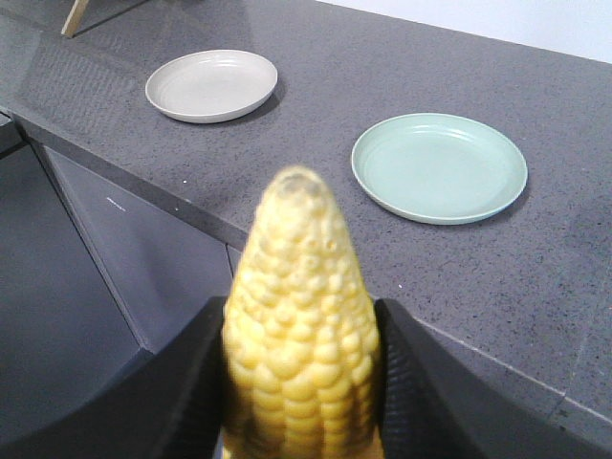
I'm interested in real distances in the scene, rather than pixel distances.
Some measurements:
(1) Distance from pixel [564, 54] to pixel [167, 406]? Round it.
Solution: 0.89 metres.
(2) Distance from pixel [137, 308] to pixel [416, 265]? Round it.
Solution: 0.76 metres.
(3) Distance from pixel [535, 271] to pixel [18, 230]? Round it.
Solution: 0.80 metres.
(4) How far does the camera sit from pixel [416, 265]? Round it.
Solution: 0.48 metres.
